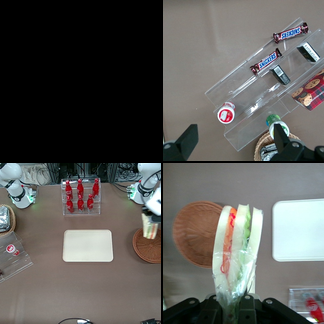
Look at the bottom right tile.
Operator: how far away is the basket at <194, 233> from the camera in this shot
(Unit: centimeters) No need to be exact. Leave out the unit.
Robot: 61
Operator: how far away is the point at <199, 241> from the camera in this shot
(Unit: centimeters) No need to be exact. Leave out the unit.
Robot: 61
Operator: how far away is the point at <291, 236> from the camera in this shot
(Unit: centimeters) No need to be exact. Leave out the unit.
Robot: 57
